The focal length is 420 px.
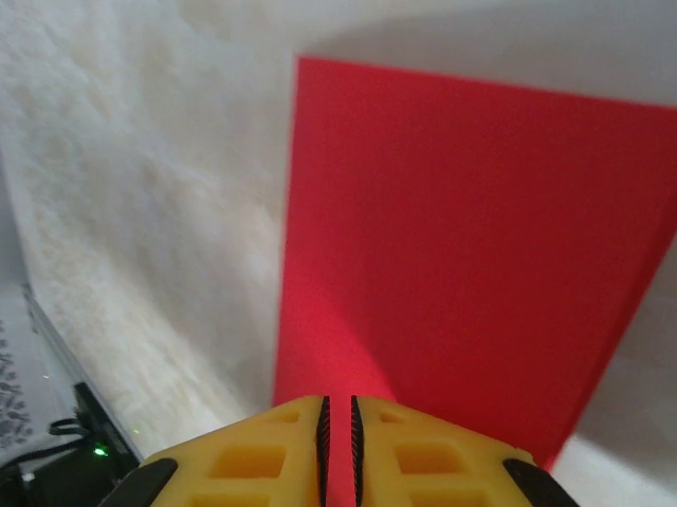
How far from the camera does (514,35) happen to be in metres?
0.08

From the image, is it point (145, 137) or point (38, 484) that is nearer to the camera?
point (145, 137)

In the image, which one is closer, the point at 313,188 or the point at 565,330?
the point at 565,330

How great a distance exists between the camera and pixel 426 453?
0.07 meters

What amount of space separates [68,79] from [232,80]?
17.3cm

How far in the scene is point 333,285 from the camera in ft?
0.42

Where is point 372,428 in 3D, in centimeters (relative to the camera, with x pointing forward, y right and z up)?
(7.3, 0.6, -3.0)

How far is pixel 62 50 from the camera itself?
0.786 ft

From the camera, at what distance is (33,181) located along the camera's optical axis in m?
0.37

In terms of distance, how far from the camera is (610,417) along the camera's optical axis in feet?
0.27

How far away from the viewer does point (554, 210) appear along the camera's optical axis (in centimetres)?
7.8

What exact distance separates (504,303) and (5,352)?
28.47 inches

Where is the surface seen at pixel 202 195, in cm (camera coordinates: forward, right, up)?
(17.1, -5.6, 2.6)

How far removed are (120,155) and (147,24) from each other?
7.8 cm

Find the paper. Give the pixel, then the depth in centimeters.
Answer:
(455, 232), 9.4 centimeters

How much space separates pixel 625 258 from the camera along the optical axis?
0.238 feet

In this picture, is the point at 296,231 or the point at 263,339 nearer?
the point at 296,231

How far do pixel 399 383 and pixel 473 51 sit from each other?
8.6 centimetres
